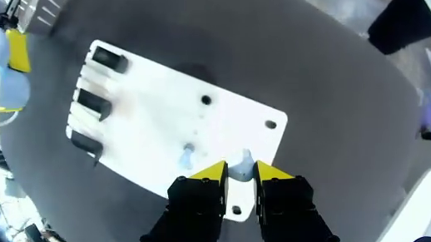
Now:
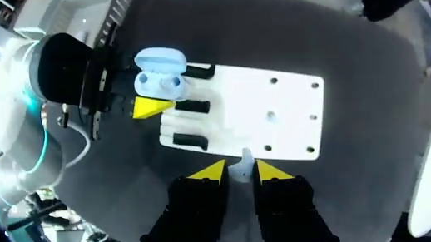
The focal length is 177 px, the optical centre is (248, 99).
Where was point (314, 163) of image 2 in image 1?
[240, 224]
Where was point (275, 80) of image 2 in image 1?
[208, 100]
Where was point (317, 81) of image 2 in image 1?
[275, 120]
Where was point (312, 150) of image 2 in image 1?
[239, 212]
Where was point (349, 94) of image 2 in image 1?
[322, 144]
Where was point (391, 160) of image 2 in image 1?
[351, 232]
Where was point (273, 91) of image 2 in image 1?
[202, 114]
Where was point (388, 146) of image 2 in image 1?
[353, 217]
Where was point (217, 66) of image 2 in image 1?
[138, 59]
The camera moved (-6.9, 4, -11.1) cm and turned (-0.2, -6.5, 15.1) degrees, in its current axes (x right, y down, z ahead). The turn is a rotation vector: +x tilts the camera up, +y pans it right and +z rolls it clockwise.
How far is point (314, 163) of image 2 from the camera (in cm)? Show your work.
Same point in image 1: (240, 224)
Lens distortion: too large to triangulate
Depth by eye ≈ 30.3 cm
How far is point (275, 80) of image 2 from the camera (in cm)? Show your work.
Same point in image 1: (208, 100)
Lens distortion: small
With the camera's turn undone = (208, 100) rotated by (0.2, 6.5, -15.1) degrees = (230, 107)
Disparity in x = 230 - 275 = -45 px
Pixels from centre = 230 - 248 = -18 px
Depth = (focal length * move right - pixels from centre * move ahead) / disparity = (177 * (-6.9) - (-18) * (-11.1)) / (-45) = (-1221.3 - 199.8) / (-45) = -1421.1 / (-45) = 31.6 cm
